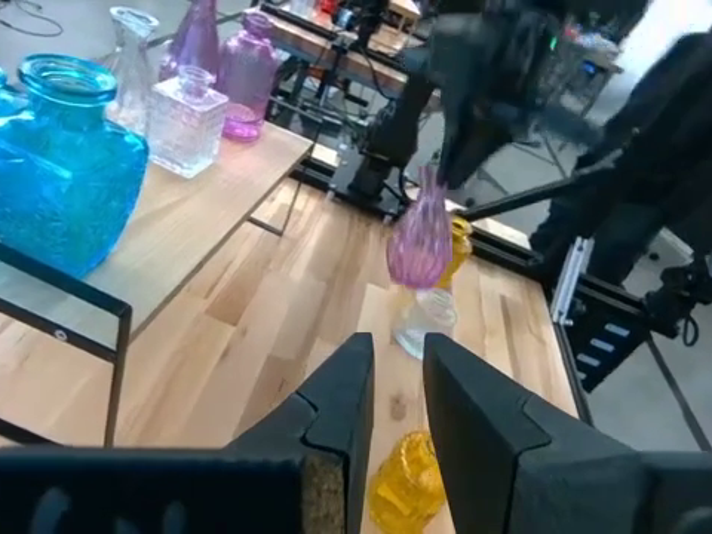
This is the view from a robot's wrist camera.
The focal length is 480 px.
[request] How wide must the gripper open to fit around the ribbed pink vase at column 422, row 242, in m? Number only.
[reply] 0.049
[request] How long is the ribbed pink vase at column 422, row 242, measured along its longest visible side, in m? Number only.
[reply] 0.088
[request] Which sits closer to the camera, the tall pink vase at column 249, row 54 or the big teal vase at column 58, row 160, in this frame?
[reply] big teal vase
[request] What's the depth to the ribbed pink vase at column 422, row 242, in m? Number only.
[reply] 0.423
